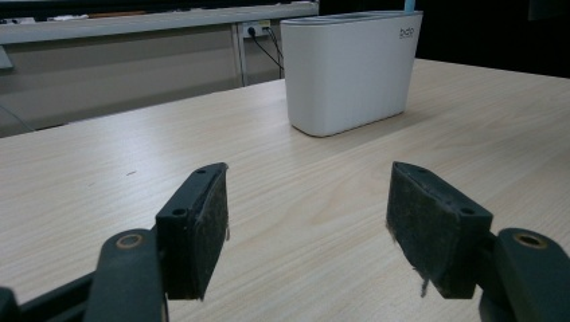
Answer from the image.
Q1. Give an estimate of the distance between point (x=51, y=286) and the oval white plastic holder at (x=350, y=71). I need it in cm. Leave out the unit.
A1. 27.4

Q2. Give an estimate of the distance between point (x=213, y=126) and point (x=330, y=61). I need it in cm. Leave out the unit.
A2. 16.2

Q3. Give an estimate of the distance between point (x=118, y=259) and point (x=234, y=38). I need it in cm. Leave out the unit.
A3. 160.8

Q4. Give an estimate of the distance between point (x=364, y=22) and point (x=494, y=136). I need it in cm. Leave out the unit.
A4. 17.4

